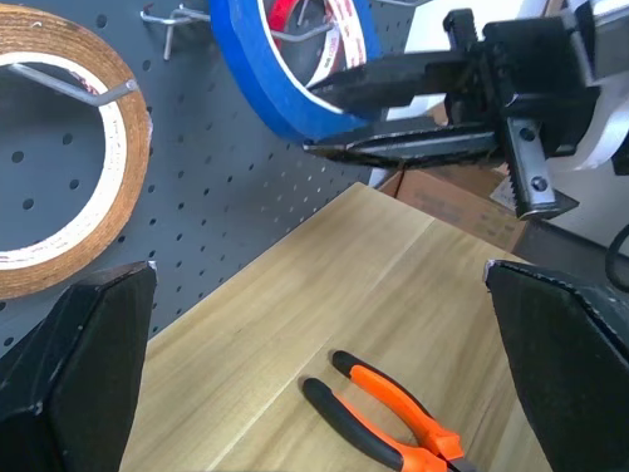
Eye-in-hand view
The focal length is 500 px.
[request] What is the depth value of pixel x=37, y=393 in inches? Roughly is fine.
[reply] about 2 inches
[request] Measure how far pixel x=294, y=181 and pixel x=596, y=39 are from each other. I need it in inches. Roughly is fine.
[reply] about 12 inches
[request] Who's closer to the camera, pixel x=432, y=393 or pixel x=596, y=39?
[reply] pixel x=596, y=39
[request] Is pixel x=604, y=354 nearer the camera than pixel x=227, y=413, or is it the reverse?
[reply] pixel x=604, y=354
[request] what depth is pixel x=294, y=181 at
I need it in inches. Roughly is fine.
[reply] about 18 inches
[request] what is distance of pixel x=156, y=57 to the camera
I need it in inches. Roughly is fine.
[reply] about 10 inches
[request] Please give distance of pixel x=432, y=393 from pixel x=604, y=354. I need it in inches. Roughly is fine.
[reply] about 12 inches
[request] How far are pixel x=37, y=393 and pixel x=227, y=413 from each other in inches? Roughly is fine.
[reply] about 11 inches
